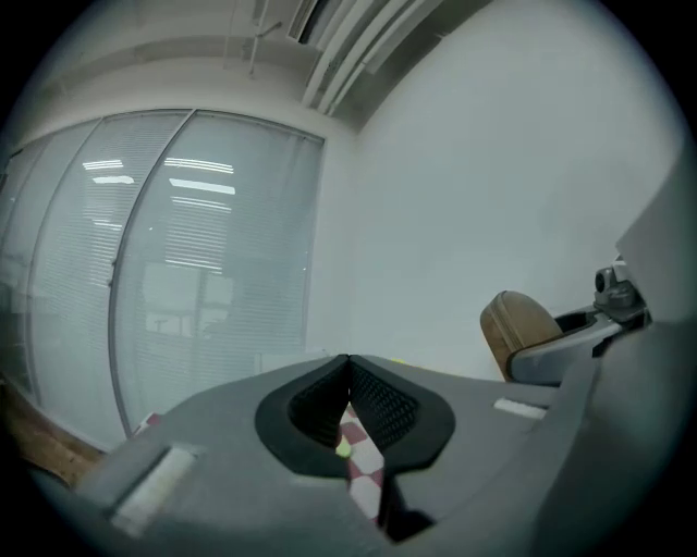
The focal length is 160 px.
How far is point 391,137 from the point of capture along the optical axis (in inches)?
32.28

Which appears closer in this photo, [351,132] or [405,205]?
[405,205]

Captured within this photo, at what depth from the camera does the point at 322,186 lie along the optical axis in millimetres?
1012

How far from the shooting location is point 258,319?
74.2cm

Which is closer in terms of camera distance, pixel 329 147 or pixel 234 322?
pixel 234 322

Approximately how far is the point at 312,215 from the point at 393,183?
0.511 m

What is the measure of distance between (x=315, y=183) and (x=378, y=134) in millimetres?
594

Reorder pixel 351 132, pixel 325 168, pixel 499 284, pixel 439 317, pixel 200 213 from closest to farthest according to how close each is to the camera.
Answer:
pixel 499 284
pixel 439 317
pixel 200 213
pixel 325 168
pixel 351 132

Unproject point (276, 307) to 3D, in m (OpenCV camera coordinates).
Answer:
(-0.372, 0.152, 0.794)

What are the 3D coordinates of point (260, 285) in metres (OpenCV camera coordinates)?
(-0.444, 0.039, 0.772)

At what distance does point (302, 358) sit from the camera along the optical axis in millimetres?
764

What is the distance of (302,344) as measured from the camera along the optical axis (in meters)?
0.823

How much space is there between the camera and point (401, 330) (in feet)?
2.005

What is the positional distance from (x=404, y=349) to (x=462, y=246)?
41.9 cm

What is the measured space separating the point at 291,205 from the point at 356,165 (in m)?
0.666

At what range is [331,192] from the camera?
40.83 inches

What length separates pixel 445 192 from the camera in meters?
0.507
